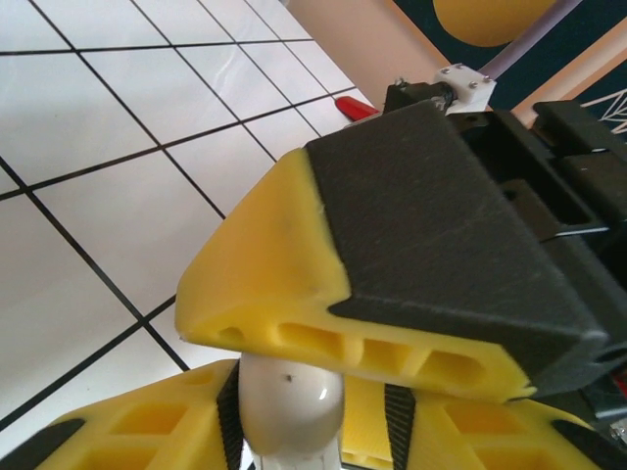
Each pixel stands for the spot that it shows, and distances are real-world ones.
Distance, the spot at (180, 334) to the spot at (581, 197)? roughly 8.3 cm
Given 10 cm, is the spot at (492, 231) nearer the camera than that? Return a boolean. true
How far is the spot at (492, 231) away from the spot at (163, 153)? roughly 27.9 cm
Camera-to-spot at (180, 334) range? roughly 7.4 cm
Which is more close to camera, the spot at (331, 18) or the spot at (581, 197)? the spot at (581, 197)
